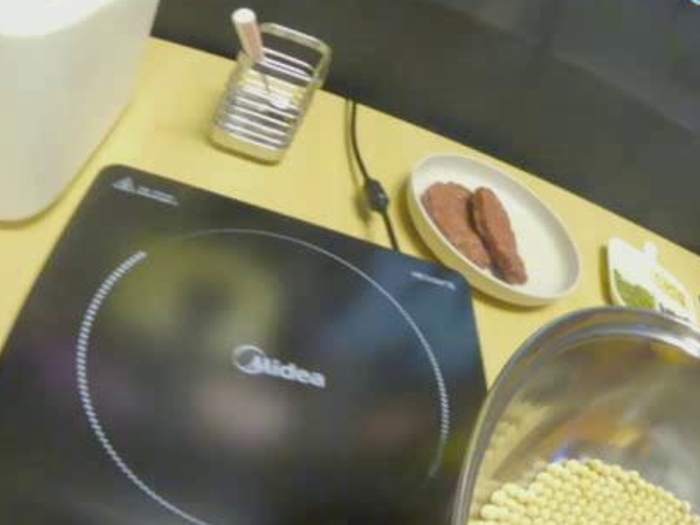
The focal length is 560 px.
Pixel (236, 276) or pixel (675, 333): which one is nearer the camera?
pixel (675, 333)
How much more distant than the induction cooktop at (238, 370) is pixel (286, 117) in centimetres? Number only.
20.8
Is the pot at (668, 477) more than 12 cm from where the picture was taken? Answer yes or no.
Yes.
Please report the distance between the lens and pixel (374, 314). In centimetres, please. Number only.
35.9
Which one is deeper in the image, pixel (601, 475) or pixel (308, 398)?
pixel (308, 398)
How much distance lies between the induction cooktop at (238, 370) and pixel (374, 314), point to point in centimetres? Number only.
10.8
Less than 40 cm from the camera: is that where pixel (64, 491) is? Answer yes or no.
Yes.
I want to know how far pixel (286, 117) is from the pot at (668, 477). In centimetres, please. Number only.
44.7
